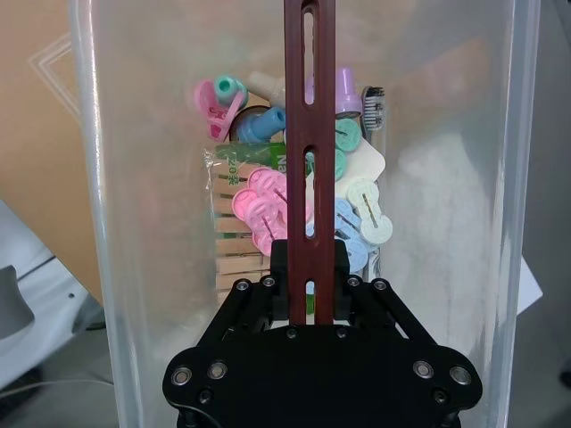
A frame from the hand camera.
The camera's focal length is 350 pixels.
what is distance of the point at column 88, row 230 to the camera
approximately 18.0 inches
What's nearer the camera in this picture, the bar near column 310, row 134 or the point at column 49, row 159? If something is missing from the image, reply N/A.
the bar near column 310, row 134
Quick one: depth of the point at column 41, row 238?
approximately 17.6 inches
